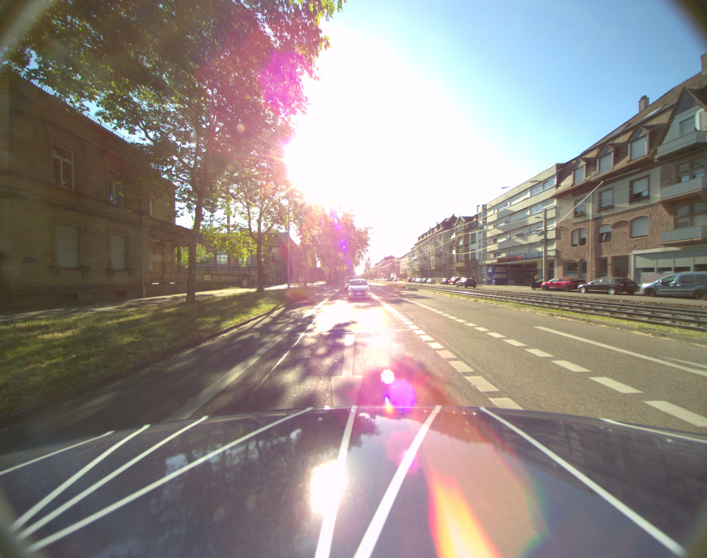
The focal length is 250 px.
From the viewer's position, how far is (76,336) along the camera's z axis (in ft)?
21.4

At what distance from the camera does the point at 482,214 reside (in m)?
47.6

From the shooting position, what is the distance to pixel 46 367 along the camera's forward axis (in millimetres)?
4453

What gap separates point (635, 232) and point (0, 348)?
38879 millimetres

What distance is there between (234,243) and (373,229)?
37.1 m

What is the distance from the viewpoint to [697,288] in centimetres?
1556

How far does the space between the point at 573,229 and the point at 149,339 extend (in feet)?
131

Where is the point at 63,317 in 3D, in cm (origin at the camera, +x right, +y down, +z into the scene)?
(-1094, 132, 932)

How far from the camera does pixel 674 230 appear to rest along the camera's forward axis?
19.8 metres

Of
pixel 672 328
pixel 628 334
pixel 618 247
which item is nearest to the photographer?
pixel 628 334

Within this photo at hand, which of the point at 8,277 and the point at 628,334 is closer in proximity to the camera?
the point at 628,334

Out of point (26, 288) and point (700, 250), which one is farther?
point (700, 250)

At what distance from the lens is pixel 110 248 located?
14.3 m

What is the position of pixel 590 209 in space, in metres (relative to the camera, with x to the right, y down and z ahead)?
(26.14, -8.04, 27.54)

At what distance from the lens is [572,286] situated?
24.8 meters

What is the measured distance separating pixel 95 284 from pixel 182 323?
923 cm

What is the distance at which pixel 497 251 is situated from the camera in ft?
149

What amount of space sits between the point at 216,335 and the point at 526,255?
42.7m

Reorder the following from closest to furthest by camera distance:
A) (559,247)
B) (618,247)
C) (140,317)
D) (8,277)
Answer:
(140,317), (8,277), (618,247), (559,247)

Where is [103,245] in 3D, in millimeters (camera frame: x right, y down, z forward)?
(-13990, -2047, 13829)

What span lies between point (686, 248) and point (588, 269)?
27.6 feet

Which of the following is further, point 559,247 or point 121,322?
point 559,247

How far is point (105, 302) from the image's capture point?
545 inches
